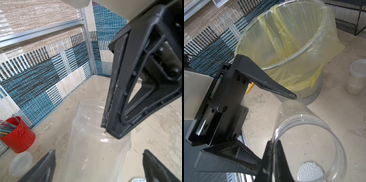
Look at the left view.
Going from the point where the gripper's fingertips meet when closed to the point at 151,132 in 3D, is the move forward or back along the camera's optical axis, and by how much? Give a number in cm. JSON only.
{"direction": "forward", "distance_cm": 28.7}

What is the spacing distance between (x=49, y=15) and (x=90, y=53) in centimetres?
36.5

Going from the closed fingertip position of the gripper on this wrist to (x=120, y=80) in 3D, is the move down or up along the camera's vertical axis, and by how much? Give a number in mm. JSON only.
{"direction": "up", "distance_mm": 55}

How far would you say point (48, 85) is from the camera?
2.061 ft

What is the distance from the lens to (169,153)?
1.059 ft

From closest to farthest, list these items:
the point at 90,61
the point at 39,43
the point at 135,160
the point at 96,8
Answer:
the point at 135,160
the point at 39,43
the point at 96,8
the point at 90,61

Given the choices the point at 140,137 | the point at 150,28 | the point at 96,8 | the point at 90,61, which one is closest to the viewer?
the point at 150,28

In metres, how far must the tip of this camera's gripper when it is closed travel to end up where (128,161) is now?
0.32

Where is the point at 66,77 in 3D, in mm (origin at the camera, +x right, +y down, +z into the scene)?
(-162, -88, 712)

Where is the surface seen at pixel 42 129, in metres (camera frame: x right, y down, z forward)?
(-0.235, 0.176, 0.535)

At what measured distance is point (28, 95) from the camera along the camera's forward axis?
0.56 meters

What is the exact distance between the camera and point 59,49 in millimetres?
623

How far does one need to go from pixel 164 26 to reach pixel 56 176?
459mm

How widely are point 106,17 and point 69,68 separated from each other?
0.38 m

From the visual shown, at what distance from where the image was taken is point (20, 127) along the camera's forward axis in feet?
1.48

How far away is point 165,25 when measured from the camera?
0.06m

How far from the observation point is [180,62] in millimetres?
71

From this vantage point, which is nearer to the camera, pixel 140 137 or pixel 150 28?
pixel 150 28

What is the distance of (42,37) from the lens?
21.12 inches

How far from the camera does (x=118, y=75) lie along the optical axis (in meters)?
0.08

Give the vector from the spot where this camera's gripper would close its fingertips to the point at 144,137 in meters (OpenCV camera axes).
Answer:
(0.198, 0.119, 0.282)

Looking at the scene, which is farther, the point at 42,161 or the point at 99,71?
the point at 99,71

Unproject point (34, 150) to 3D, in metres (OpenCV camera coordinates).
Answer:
(-0.232, 0.228, 0.453)

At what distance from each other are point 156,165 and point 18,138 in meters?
0.52

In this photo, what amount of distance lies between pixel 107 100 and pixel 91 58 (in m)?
0.80

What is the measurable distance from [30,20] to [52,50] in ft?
0.51

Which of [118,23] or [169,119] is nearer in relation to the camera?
[169,119]
